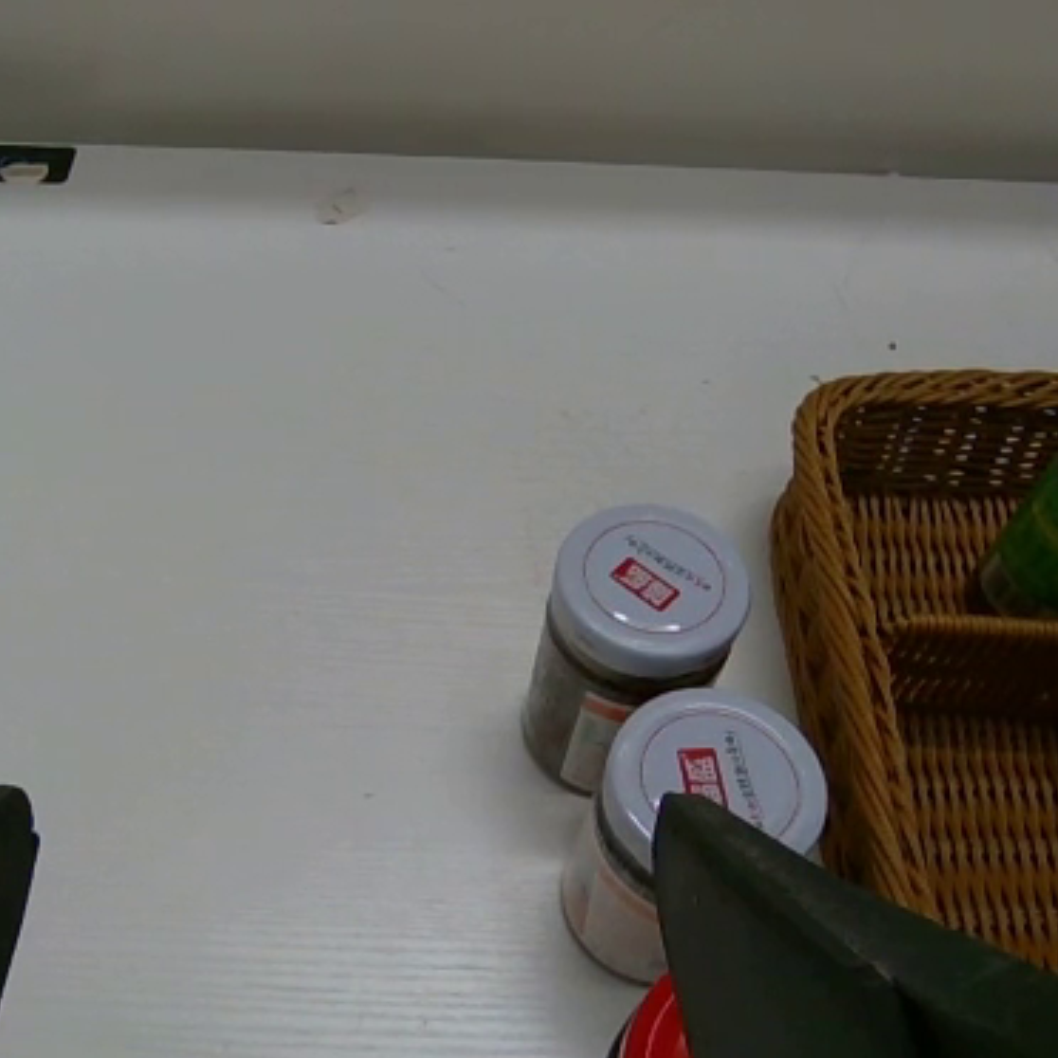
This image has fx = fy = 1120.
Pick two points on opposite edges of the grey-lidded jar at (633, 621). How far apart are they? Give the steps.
Actual size ~ 10.5 cm
Edge pixels: (556, 777), (687, 515)
Size in the image = sqrt((687 - 556)**2 + (777 - 515)**2) = 293 px
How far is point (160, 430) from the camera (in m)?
0.514
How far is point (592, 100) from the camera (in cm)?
61.1
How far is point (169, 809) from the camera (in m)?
0.412
